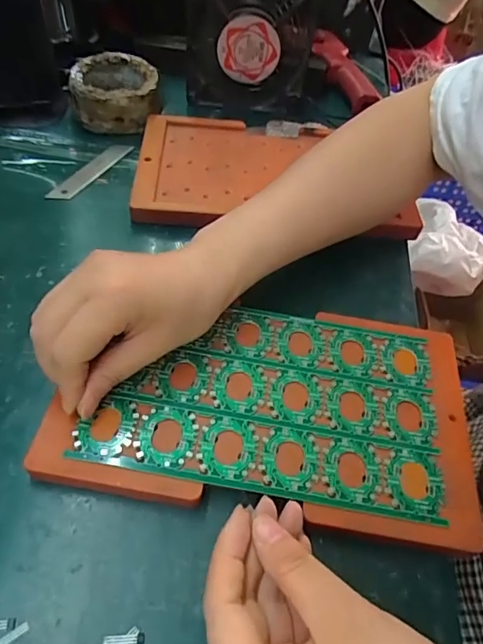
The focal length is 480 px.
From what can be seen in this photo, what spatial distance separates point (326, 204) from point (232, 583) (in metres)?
0.229

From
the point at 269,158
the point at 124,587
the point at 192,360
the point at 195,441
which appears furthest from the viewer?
the point at 269,158

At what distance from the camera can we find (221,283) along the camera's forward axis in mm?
282

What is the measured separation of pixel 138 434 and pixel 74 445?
1.34 inches

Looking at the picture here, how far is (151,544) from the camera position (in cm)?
24.2

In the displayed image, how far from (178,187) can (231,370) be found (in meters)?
0.185

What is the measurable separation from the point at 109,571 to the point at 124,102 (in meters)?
0.378

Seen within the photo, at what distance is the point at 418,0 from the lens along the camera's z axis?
1180 mm

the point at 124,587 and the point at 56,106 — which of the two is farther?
the point at 56,106

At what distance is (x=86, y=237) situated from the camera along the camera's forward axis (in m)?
0.372

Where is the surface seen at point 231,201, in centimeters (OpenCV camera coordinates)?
(-0.9, -10.0, 39.9)

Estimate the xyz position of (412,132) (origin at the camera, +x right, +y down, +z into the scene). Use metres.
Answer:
(0.117, -0.130, 0.329)

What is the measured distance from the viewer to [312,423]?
0.276m

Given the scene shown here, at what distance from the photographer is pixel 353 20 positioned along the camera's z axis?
586 millimetres

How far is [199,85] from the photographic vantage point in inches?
18.98

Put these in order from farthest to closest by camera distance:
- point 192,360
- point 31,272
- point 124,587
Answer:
point 31,272, point 192,360, point 124,587

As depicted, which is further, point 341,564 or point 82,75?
point 82,75

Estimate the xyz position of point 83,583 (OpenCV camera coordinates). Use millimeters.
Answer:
(-76, 125, 230)

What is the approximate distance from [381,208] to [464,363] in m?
0.617

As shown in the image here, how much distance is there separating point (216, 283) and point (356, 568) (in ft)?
0.556

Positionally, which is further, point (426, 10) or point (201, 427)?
point (426, 10)

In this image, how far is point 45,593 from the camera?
22.6 cm

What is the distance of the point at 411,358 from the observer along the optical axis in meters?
0.310
